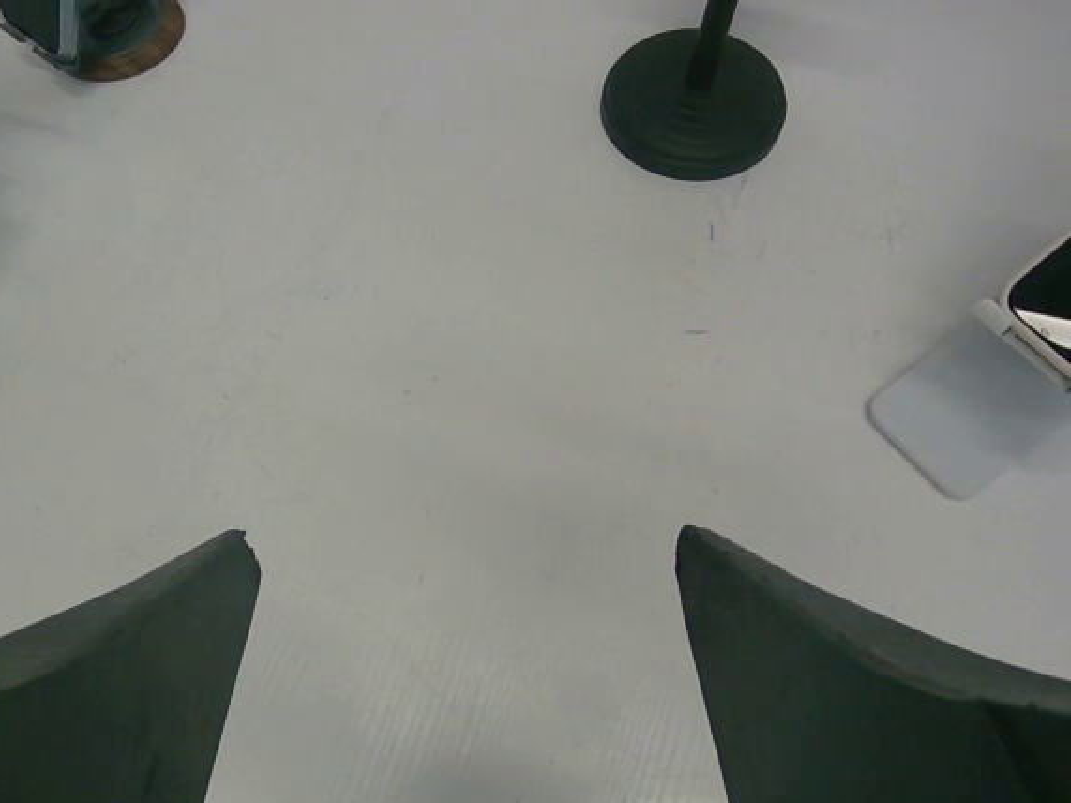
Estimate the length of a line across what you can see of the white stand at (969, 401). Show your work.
Physical span ≈ 6.7 cm
Opposite edges: (929, 355), (1021, 459)
Span in the image = sqrt((1021 - 929)^2 + (459 - 355)^2) = 139 px
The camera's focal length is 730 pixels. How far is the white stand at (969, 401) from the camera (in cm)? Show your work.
Depth = focal length * physical span / span in the image = 730 * 6.7 / 139 = 35.2 cm
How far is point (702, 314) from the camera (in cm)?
40.0
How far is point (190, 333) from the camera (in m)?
0.412
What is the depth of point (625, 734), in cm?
32.3
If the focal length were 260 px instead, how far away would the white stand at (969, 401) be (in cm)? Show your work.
Depth = focal length * physical span / span in the image = 260 * 6.7 / 139 = 12.5 cm
